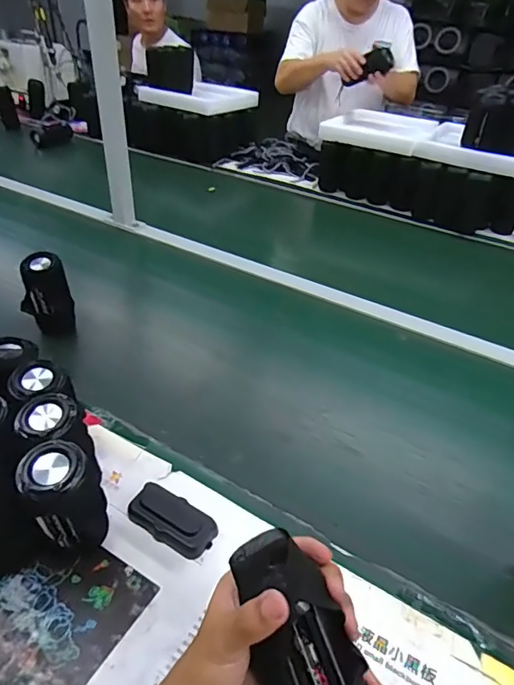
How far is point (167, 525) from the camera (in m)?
0.543
